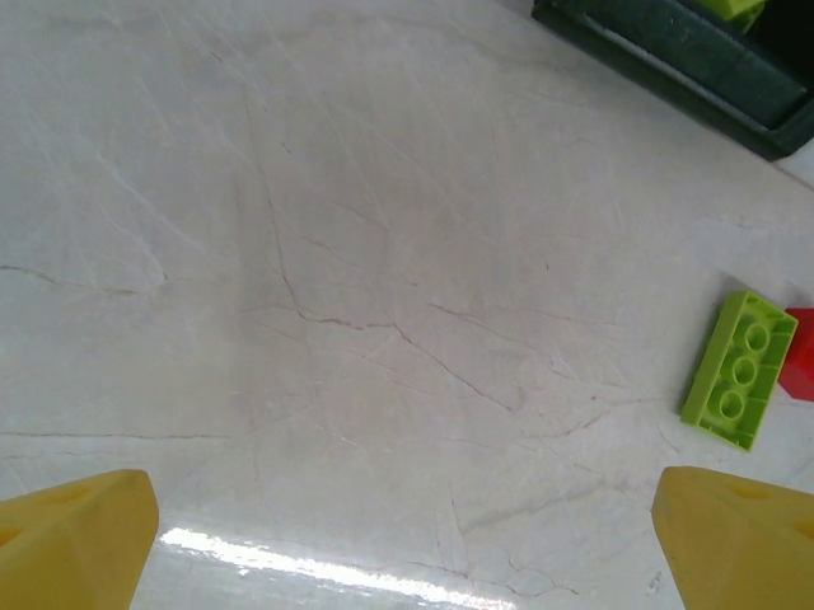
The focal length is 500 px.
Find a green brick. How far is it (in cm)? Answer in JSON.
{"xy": [735, 375], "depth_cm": 21.7}
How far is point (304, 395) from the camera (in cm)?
18.2
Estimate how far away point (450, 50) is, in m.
0.196
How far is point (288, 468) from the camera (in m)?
0.180
